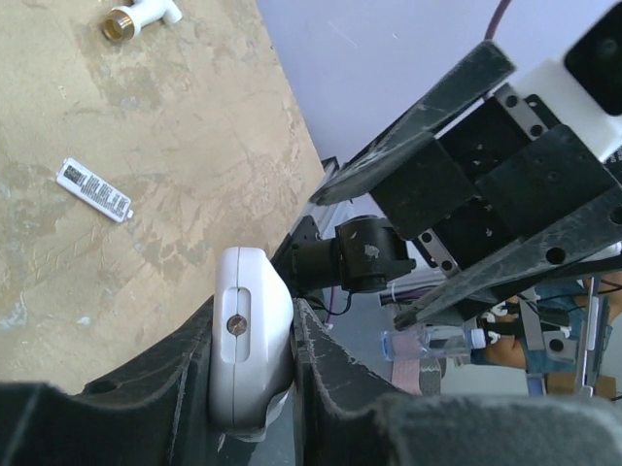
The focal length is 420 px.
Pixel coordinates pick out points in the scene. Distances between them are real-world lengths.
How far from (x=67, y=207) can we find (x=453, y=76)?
0.258m

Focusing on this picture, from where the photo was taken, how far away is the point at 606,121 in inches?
8.64

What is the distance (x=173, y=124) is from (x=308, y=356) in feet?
1.198

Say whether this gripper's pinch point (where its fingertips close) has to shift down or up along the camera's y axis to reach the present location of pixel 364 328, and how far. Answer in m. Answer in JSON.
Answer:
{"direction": "down", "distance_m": 0.145}

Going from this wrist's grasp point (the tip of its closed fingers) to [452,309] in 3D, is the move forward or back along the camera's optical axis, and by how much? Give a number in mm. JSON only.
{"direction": "forward", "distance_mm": 80}

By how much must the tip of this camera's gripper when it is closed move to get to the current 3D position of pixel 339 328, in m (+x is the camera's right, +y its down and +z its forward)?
(0.061, 0.123, 0.502)

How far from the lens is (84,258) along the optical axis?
28.4 centimetres

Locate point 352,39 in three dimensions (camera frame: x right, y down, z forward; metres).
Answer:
(0.065, -0.311, 0.676)

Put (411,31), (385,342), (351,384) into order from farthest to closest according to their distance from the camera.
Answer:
(385,342)
(411,31)
(351,384)

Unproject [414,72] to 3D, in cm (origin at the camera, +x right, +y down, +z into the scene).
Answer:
(16.4, -25.7, 67.9)

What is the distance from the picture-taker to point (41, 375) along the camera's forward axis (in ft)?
0.793

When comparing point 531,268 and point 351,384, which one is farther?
point 531,268

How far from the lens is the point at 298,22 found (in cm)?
68.1

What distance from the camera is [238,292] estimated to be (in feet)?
0.351

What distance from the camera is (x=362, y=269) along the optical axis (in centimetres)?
47.6

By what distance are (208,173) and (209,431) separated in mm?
365

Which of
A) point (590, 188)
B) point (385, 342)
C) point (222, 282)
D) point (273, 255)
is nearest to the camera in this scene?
point (222, 282)

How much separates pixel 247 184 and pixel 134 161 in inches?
6.79

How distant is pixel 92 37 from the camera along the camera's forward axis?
33.4 centimetres

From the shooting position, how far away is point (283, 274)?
0.524 m

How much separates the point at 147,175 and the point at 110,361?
159 mm

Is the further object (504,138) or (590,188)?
(504,138)

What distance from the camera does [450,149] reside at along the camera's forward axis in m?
0.237

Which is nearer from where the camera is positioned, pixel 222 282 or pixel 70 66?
pixel 222 282

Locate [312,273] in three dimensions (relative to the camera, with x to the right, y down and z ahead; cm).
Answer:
(0.1, 5.1, 52.5)

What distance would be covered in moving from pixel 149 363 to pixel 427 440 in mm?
68

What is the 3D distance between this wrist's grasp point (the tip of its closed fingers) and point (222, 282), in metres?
0.042
